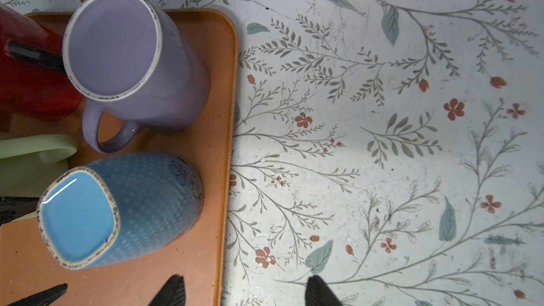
The purple mug never gets reached by a sideways scan starting at the image centre if the scan goes which way, right or left?
1. right
2. left
Answer:
1
Suppose the image is mirrored so that its left and right trade places. Is the purple mug then on the left or right side?
1. right
2. left
Answer:
1
